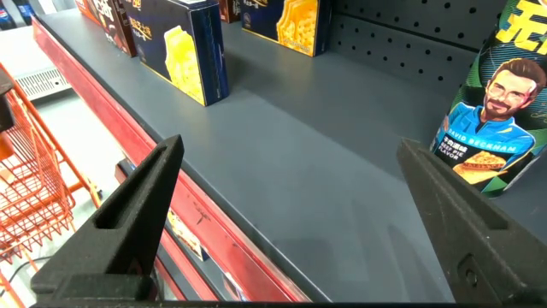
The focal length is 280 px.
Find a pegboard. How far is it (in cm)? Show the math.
Position in the image: (426, 61)
Edges: (393, 74), (405, 33)
Size in pixels = √((405 − 393)² + (74 − 33)²) = 43 px
Actual size ≈ 5.5 cm
Depth = focal length × actual size / size in pixels = 280 × 5.5 / 43 = 35.8 cm
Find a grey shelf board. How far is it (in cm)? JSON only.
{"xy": [291, 145], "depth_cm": 29.0}
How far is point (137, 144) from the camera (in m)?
0.32
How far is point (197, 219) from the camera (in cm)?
25.8
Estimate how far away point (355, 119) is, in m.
0.32
